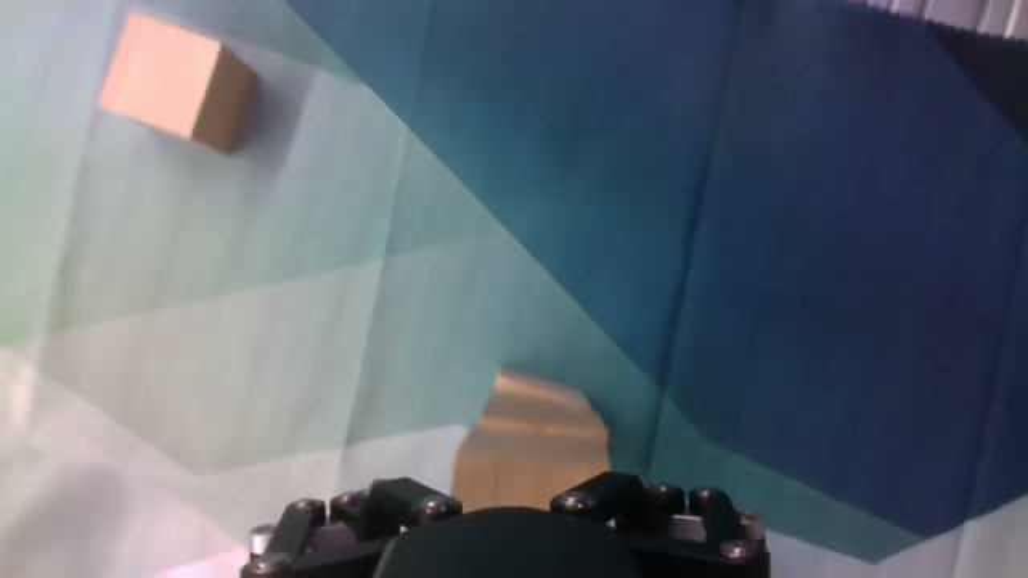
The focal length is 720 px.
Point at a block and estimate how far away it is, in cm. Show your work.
Pixel: (180, 85)
Edges: (165, 130), (198, 35)
Apparent span = √((198 − 165)² + (130 − 35)²) = 101 px
Actual span ≈ 6.1 cm
Distance = focal length × actual span ÷ apparent span = 720 × 6.1 ÷ 101 = 43.5 cm
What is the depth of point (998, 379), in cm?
49.6
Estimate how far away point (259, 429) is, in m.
0.50
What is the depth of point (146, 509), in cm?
49.5
